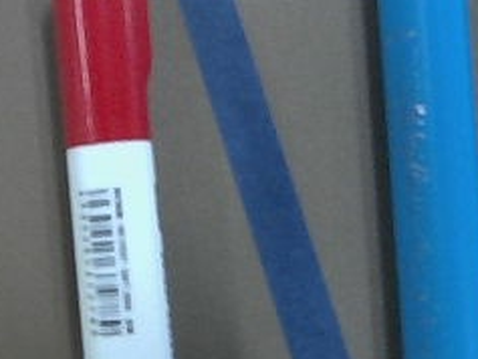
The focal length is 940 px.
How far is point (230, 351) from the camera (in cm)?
16.8
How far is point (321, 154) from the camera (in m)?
0.173
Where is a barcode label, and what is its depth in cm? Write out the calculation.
Pixel: (103, 251)
Edge pixels: (97, 191), (111, 335)
Apparent size = √((111 - 97)² + (335 - 191)²) = 145 px
Real size ≈ 2.4 cm
Depth = focal length · real size / apparent size = 940 · 2.4 / 145 = 15.6 cm
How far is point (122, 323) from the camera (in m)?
0.154
